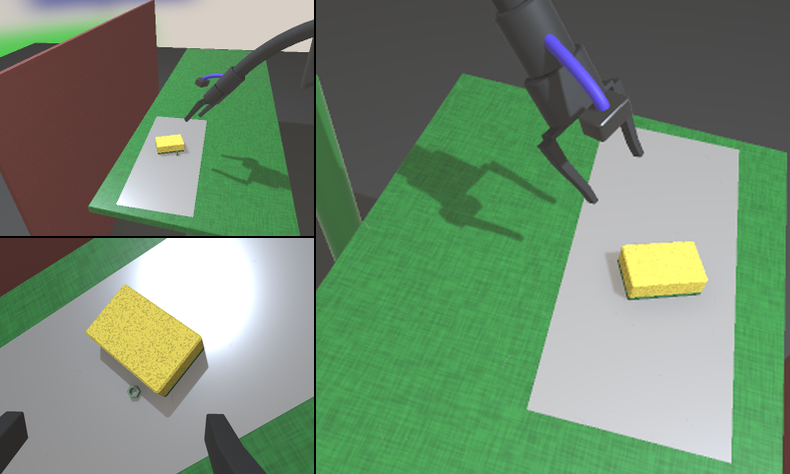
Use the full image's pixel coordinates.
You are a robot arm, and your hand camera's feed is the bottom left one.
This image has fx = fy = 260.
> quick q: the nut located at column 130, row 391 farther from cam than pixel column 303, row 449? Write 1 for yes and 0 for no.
1
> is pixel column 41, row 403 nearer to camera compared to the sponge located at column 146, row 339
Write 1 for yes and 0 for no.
0
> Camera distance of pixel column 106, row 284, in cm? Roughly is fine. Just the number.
34
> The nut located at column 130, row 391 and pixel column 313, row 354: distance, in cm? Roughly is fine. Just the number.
19
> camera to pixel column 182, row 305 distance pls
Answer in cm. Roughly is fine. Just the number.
30
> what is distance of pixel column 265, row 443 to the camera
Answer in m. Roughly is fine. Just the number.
0.25
